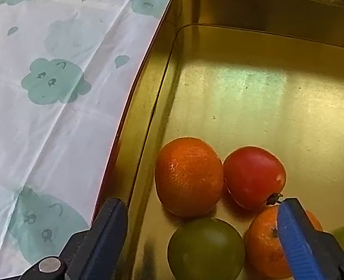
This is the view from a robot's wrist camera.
**Please tell me the depth of the green tomato at pixel (206,255) as seen from the camera.**
12.7 centimeters.

**Checking: how far is the red tomato at pixel (254,175) from the green tomato at pixel (206,255)?**
4.7 centimeters.

**Looking at this photo, is the point at (265,83) farther from the camera than the red tomato at pixel (254,175)?**
Yes.

**Distance from camera: which is greater, the point at (317,123) or the point at (211,259)?**
The point at (317,123).

